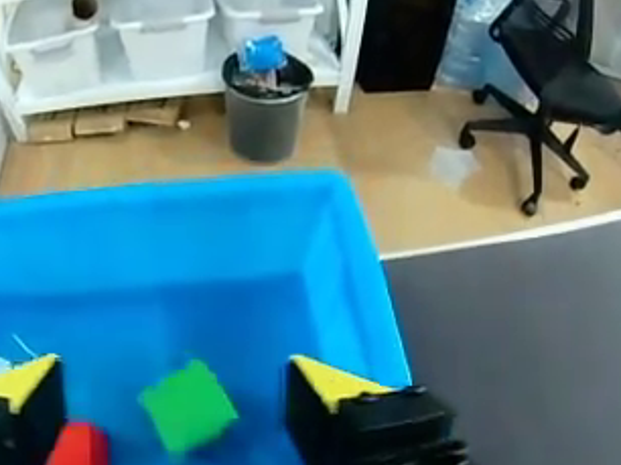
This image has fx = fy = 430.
point (327, 299) depth estimate:
0.19 metres
true distance point (210, 116) to point (421, 246):
0.79 metres
point (210, 116) depth estimate:
1.36 metres
Distance (point (356, 147), point (327, 299)):
1.23 metres
distance from camera to point (319, 130):
1.38 metres
farther one between point (441, 370) and point (356, 147):
point (356, 147)
more distant of point (412, 45) / point (421, 246):
point (412, 45)
